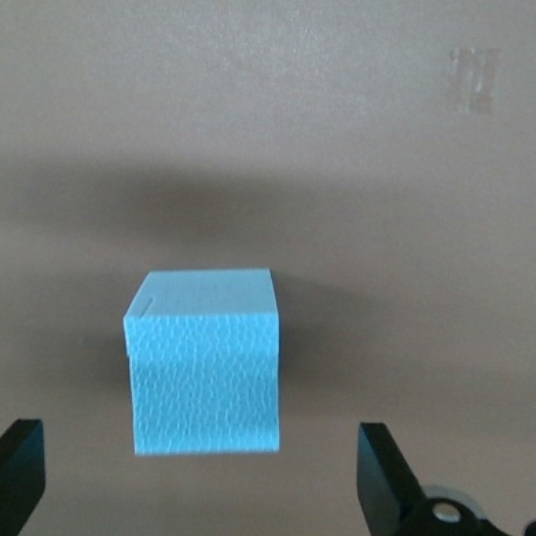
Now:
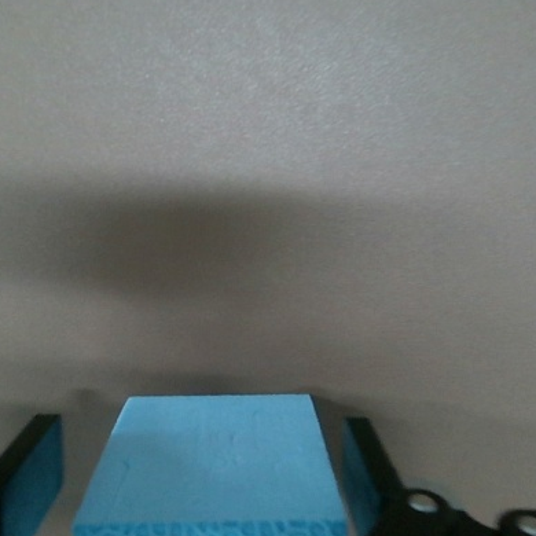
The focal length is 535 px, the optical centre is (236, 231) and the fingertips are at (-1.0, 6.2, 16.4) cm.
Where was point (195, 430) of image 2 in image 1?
[193, 285]
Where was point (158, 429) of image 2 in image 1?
[169, 286]
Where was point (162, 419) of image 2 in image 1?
[172, 282]
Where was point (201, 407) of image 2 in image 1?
[197, 275]
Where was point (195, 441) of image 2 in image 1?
[193, 291]
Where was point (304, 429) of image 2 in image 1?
[262, 283]
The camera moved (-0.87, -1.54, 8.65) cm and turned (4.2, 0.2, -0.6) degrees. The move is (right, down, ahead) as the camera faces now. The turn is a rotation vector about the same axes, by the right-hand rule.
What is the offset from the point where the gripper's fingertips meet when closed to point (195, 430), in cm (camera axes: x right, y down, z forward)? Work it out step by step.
Same point in image 1: (193, 285)
Lens distortion: small
With the camera's turn undone = (193, 285) rotated by (-4.2, -0.2, 0.6) degrees = (190, 325)
Parallax in y = 325 - 430 = -105 px
Pixels from centre = 325 - 231 = 94 px
Depth = (focal length * move down - pixels from centre * move ahead) / parallax = (535 * (-1.54) - 94 * 8.65) / (-105) = (-823.9 - 813.1) / (-105) = -1637 / (-105) = 15.6 cm
Right of the camera = (x - centre x) * depth / focal length = (195 - 236) * 15.6 / 535 = -1.2 cm
Down from the camera = (y - centre y) * depth / focal length = (430 - 231) * 15.6 / 535 = 5.8 cm
From the fingertips = (right, down, depth) - fingertips = (-1.2, 5.8, 15.6) - (-1.0, 6.2, 16.4) = (-0.2, -0.4, -0.8) cm
Between the fingers? yes
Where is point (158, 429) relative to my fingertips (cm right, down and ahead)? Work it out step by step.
Same point in image 1: (169, 286)
Lens distortion: small
With the camera's turn undone = (169, 286) rotated by (-4.2, -0.2, 0.6) degrees = (166, 325)
Parallax in y = 325 - 429 = -104 px
Pixels from centre = 325 - 231 = 94 px
Depth = (focal length * move down - pixels from centre * move ahead) / parallax = (535 * (-1.54) - 94 * 8.65) / (-104) = (-823.9 - 813.1) / (-104) = -1637 / (-104) = 15.7 cm
Right of the camera = (x - centre x) * depth / focal length = (158 - 236) * 15.7 / 535 = -2.3 cm
Down from the camera = (y - centre y) * depth / focal length = (429 - 231) * 15.7 / 535 = 5.8 cm
From the fingertips = (right, down, depth) - fingertips = (-2.3, 5.8, 15.7) - (-1.0, 6.2, 16.4) = (-1.3, -0.4, -0.7) cm
Between the fingers? yes
